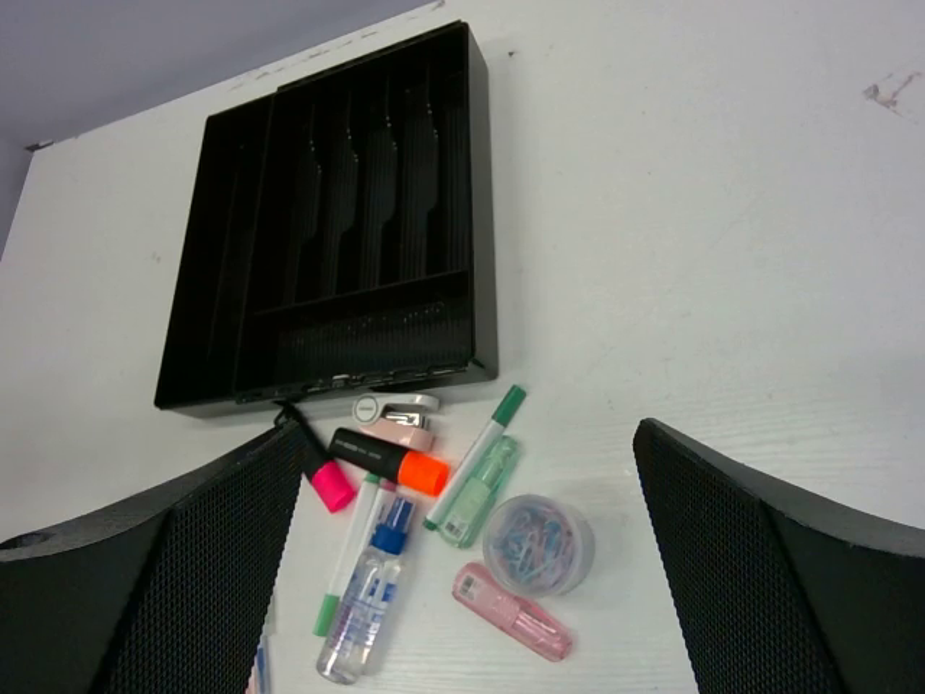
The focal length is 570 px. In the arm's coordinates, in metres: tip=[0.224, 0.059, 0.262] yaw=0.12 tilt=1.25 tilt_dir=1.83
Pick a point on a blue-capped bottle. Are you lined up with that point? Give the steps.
Blue-capped bottle: pixel (370, 592)
Where the gripper would land, going straight down: (623, 506)
Error right in the picture ≈ -0.177 m
Error up in the picture ≈ -0.055 m
Picture right, in the arm's axes = (cos(yaw), sin(yaw)) = (cos(0.12), sin(0.12)) = (0.993, 0.120)
Picture up, in the arm's axes = (-sin(yaw), cos(yaw)) = (-0.120, 0.993)
Move = error right × picture right + error up × picture up = -0.177 × (0.993, 0.120) + (-0.055) × (-0.120, 0.993) = (-0.169, -0.076) m
Target = tip + move = (0.224, 0.059) + (-0.169, -0.076) = (0.055, -0.017) m
Distance to move = √((-0.169)² + (-0.076)²) = 0.185 m
Lined up (within 0.02 m)? 0.185 ≥ 0.02, so no
